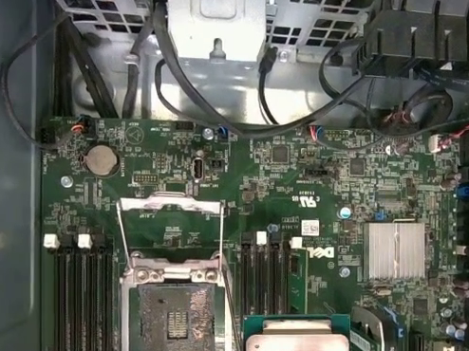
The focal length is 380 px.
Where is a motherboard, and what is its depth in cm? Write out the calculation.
Position in the image: (182, 229)
Edge pixels: (41, 282), (466, 279)
Span in the image = sqrt((466 - 41)^2 + (282 - 279)^2) = 425 px
Physical span: about 30.5 cm
Depth = focal length * physical span / span in the image = 380 * 30.5 / 425 = 27.3 cm
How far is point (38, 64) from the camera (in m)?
0.247
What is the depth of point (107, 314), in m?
0.253
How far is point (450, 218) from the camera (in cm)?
29.2
